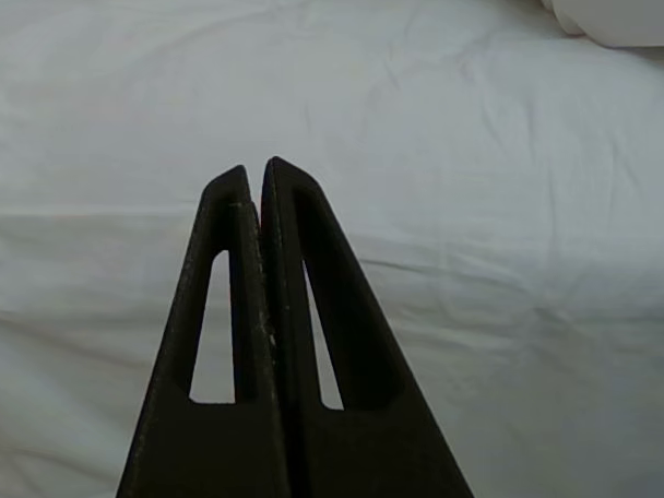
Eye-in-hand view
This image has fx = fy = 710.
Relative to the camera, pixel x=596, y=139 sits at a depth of 15.5 inches.
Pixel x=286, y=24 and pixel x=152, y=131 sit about 5.1 inches from each other.
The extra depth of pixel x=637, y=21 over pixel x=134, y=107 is 3.2 inches.
